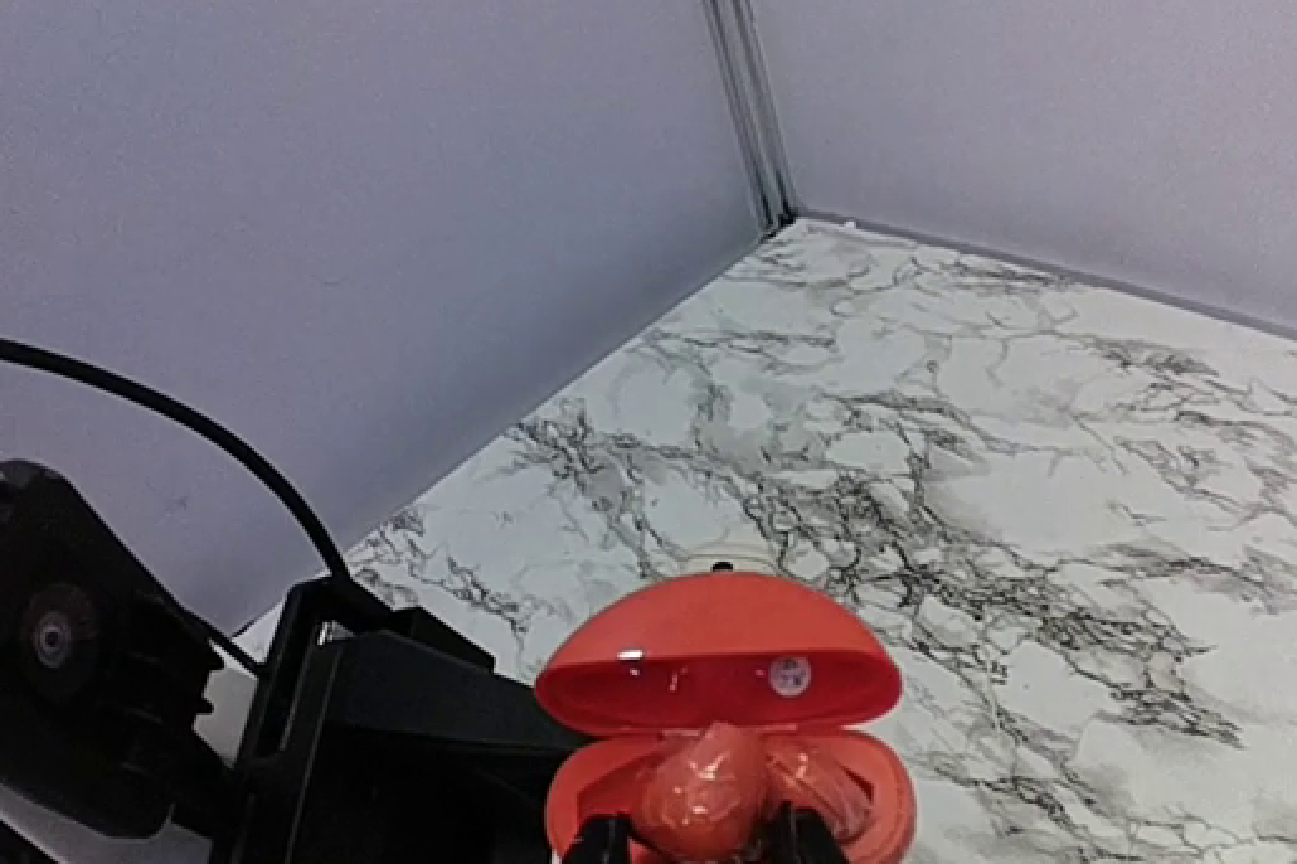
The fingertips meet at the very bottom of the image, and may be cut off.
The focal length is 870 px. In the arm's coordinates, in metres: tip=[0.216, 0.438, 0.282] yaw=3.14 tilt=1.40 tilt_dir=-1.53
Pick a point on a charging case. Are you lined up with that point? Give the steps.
Charging case: pixel (716, 686)
Where the gripper would land if lowered vertically: (706, 850)
Offset right in the picture ~ 0.002 m
Offset up in the picture ~ 0.021 m
Picture right, in the arm's axes = (cos(yaw), sin(yaw)) = (cos(3.14), sin(3.14)) = (-1.000, 0.002)
Picture up, in the arm's axes = (-sin(yaw), cos(yaw)) = (-0.002, -1.000)
Move = offset right * picture right + offset up * picture up = 0.002 * (-1.000, 0.002) + 0.021 * (-0.002, -1.000) = (-0.002, -0.021) m
New position = tip + move = (0.216, 0.438) + (-0.002, -0.021) = (0.214, 0.417) m
Length of the move = sqrt((-0.002)**2 + (-0.021)**2) = 0.021 m
Lined up (within 0.02 m)? 0.021 >= 0.02, so no
